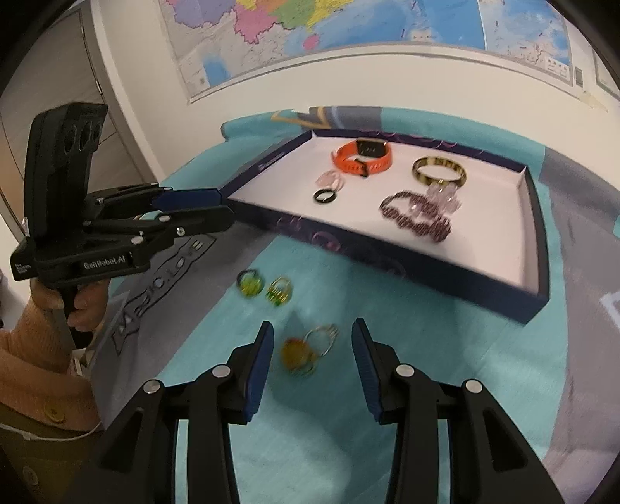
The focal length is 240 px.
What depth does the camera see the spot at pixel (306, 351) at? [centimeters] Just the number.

13.0

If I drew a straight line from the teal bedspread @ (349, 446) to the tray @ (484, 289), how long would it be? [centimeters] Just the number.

11.3

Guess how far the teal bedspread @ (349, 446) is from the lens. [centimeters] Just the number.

9.4

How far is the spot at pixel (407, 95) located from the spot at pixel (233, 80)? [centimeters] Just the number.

41.2

